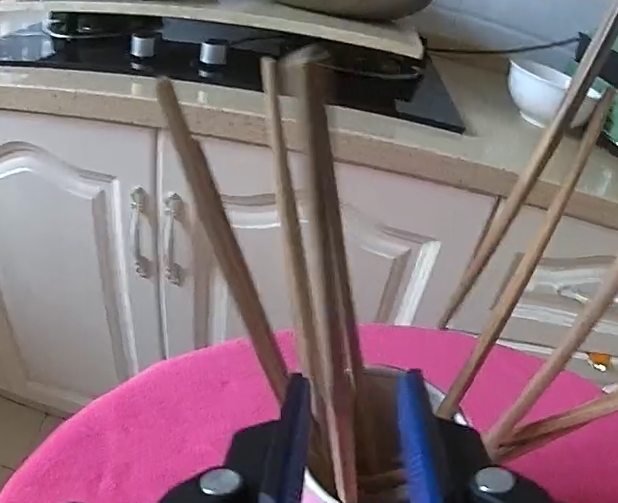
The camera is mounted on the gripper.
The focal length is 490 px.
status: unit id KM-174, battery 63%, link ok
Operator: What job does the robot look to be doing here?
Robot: It seems to be handling chopsticks at a container on the table.
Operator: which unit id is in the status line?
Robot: The unit id is KM-174.
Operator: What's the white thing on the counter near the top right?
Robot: a white bowl
Operator: How far into the scene is the spot at pixel (606, 244), counting from the camera? Answer in centimetres. No need to be exact. Return JSON.
Robot: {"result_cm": 54}
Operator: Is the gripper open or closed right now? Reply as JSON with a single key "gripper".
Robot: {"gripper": "open"}
Operator: Guess how far the spot at pixel (272, 274) is from the lens. Answer in centimetres. No need to be exact. Return JSON.
Robot: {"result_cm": 64}
